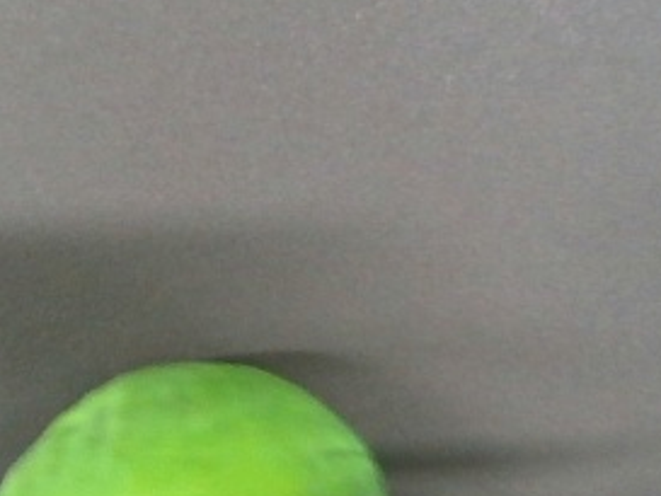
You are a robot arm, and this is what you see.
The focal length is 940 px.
Query: Compare the depth of the spot at (156, 489) and the spot at (119, 352). Which is farther?
Result: Farther: the spot at (119, 352)
Query: quick check: the spot at (323, 422) or the spot at (228, 310) closer to cam?
Result: That would be the spot at (323, 422).
Query: Estimate the real-world distance between the spot at (228, 310) and the spot at (323, 422).
Result: About 3.6 cm, straight-line.
Query: How far from the camera would you say the spot at (18, 47) is?
Result: 17.2 cm or so.
Query: From this vantage point, how far off is the spot at (398, 52)?
Result: Roughly 17.5 cm from the viewpoint.
Query: Along the viewing direction, how far away is the spot at (565, 252)?
Result: It's about 18.4 cm away.
